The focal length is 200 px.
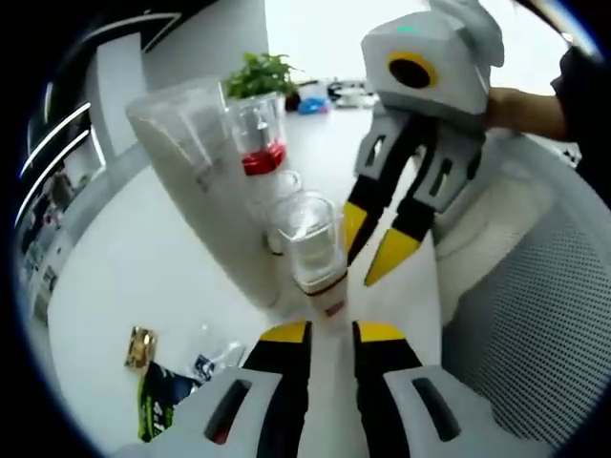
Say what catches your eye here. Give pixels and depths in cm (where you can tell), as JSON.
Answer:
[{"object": "potted plant", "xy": [261, 74], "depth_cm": 65.9}, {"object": "tall white tube", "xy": [200, 180], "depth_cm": 7.2}, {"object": "red collar", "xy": [263, 161], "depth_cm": 11.6}, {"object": "white table", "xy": [144, 267]}, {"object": "green-and-black sachet", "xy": [158, 406]}, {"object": "clear wrapper", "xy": [216, 358]}]

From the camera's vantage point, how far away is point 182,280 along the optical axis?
207 millimetres

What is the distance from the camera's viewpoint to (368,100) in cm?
92.0

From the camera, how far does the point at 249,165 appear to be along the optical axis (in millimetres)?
115

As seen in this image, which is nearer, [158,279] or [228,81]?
[158,279]

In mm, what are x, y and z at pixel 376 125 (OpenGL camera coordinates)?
(38, 81, -131)

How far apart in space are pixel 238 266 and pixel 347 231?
7.6cm

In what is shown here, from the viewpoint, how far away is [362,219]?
0.135 meters

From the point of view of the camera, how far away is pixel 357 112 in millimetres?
759

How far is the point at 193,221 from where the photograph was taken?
0.253ft

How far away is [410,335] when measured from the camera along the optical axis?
0.491ft

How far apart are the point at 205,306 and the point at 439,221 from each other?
30.4cm

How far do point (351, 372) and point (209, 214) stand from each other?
0.149m

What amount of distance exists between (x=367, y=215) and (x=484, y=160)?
175 millimetres

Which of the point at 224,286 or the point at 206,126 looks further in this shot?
the point at 224,286

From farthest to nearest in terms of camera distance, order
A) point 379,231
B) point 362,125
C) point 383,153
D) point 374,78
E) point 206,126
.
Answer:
point 362,125 > point 379,231 > point 383,153 > point 374,78 > point 206,126

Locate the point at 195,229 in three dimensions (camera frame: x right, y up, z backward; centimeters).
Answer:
(-6.1, 0.2, -8.1)

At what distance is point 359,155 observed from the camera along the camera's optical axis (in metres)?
0.140
